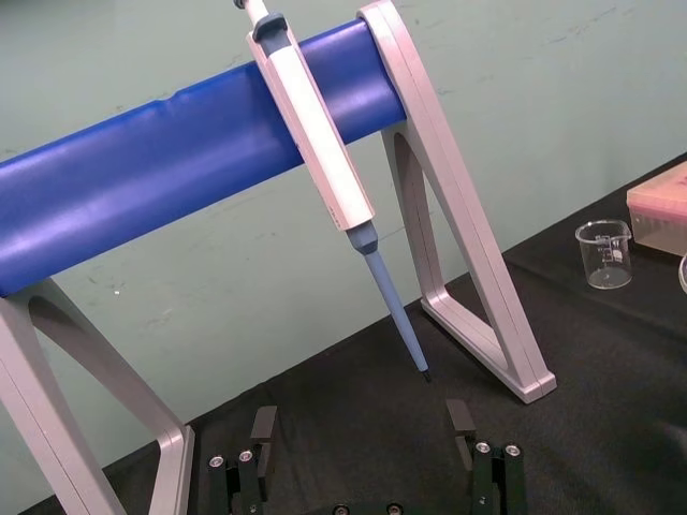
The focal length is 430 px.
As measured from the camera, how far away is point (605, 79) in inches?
30.90

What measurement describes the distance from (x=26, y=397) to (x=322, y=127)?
226 mm

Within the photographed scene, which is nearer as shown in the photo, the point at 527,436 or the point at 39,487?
the point at 527,436

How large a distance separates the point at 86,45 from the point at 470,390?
605 millimetres

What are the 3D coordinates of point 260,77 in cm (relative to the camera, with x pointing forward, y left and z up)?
(26.1, 5.3, 11.1)

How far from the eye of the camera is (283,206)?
0.661 metres

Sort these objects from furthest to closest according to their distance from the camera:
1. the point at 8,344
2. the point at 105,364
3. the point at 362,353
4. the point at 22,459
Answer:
the point at 22,459, the point at 362,353, the point at 105,364, the point at 8,344

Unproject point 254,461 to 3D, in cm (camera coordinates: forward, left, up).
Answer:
(14.2, 3.1, -6.8)

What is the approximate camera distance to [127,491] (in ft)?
1.179

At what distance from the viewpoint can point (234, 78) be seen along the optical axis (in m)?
0.258

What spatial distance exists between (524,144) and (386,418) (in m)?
0.627

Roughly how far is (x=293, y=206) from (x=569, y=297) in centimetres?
43.1

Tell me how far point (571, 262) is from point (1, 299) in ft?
1.397

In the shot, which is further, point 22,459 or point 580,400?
point 22,459

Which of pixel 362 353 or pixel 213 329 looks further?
pixel 213 329

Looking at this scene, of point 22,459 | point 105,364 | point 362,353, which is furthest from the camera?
point 22,459

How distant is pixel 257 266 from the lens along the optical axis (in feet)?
2.210

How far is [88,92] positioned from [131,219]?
0.409m

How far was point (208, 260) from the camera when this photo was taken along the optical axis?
2.117 ft

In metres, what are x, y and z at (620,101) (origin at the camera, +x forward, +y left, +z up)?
(0.807, -0.524, 0.300)

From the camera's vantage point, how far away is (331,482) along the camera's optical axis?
0.282 meters

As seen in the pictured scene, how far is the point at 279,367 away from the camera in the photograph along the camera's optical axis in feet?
2.389

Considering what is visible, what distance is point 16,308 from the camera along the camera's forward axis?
0.255 meters
